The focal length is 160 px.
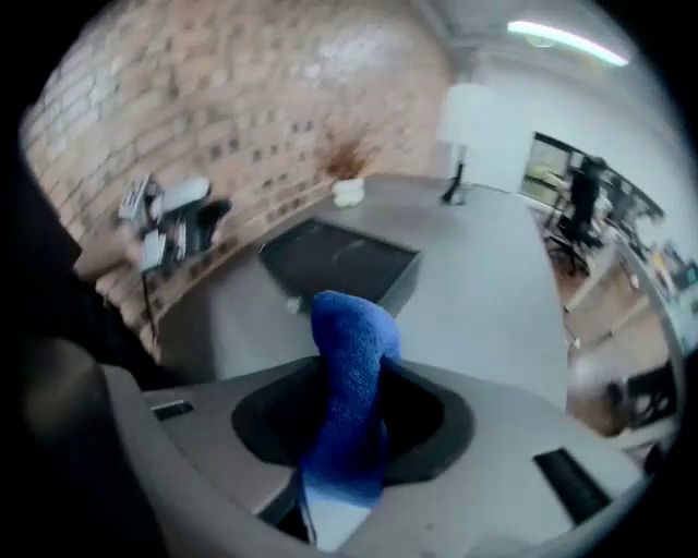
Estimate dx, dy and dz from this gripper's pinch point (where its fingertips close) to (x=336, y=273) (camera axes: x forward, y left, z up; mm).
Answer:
(110, 11, 58)

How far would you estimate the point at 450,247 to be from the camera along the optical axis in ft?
1.075

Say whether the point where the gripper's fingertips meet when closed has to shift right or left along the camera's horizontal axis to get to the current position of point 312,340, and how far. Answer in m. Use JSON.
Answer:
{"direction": "left", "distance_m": 0.048}

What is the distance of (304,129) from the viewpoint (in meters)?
0.550

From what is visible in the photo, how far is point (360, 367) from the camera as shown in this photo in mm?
85

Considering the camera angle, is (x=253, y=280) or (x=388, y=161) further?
(x=388, y=161)

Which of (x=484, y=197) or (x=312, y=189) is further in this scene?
(x=312, y=189)

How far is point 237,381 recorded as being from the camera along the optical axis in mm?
55

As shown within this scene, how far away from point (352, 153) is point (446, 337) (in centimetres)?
51.2

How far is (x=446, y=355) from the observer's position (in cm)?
18.3

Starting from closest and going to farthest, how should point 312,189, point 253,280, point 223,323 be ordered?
point 223,323
point 253,280
point 312,189

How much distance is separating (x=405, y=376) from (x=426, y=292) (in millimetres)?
216

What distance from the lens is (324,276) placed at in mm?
216

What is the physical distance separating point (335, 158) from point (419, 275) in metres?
0.429

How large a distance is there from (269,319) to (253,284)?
0.122 metres

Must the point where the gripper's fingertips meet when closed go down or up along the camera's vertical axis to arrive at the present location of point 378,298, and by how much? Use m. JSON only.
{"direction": "up", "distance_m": 0.029}

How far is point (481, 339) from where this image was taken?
18.5 centimetres

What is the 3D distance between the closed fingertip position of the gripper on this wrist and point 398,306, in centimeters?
14.9

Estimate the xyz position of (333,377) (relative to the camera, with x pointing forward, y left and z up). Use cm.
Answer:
(8.6, 0.9, -5.8)

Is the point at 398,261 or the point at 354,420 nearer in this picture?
the point at 354,420

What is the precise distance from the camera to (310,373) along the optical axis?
0.077 meters

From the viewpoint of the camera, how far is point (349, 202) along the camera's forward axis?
0.545 m

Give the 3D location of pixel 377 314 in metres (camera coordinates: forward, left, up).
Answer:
(0.103, -0.018, -0.024)

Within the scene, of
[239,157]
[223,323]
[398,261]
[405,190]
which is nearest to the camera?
[398,261]

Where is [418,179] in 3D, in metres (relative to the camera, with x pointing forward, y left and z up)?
(0.710, -0.339, 0.483)

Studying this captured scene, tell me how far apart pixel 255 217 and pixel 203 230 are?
16.32 inches

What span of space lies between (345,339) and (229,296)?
35.8 cm
